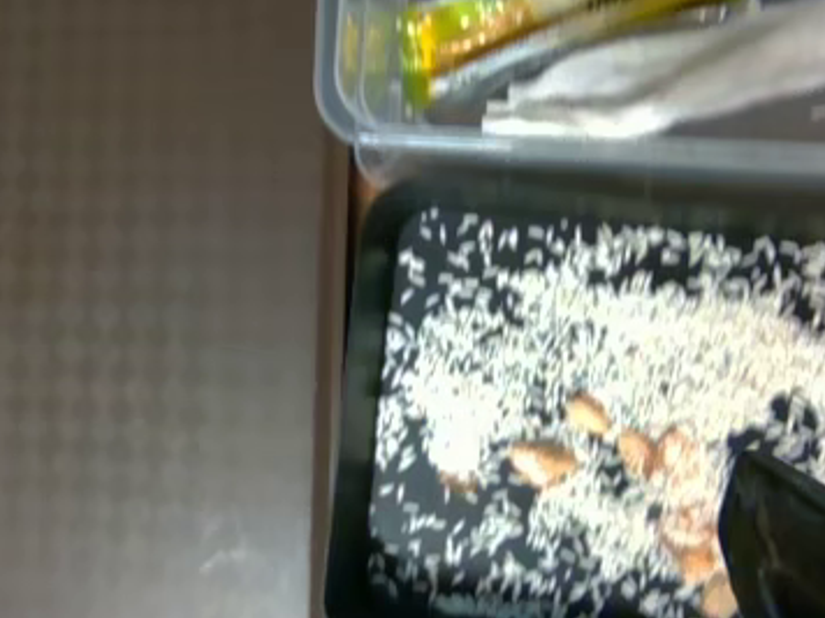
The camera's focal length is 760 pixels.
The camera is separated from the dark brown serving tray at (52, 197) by 35.5 centimeters.
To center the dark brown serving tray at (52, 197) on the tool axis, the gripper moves 13.8 centimeters to the left and 5.9 centimeters down.
